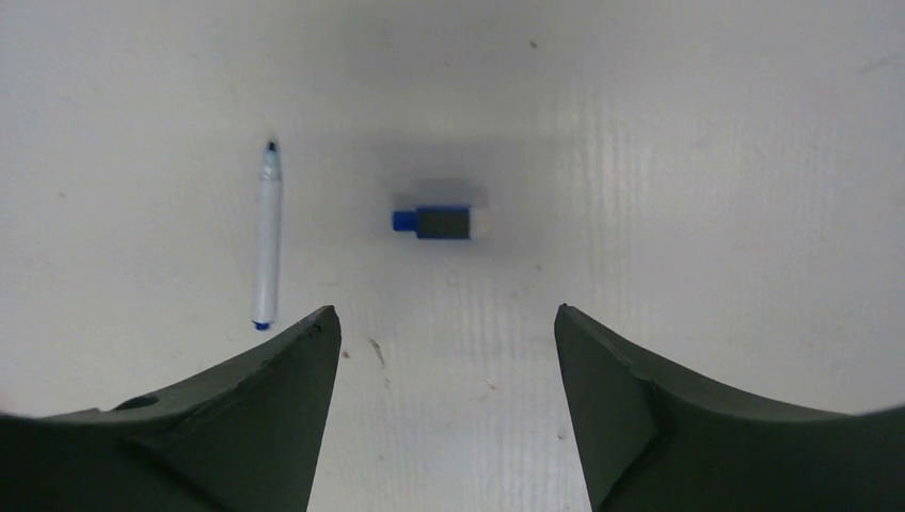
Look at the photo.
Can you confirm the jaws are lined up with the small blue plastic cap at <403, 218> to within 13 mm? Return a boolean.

false

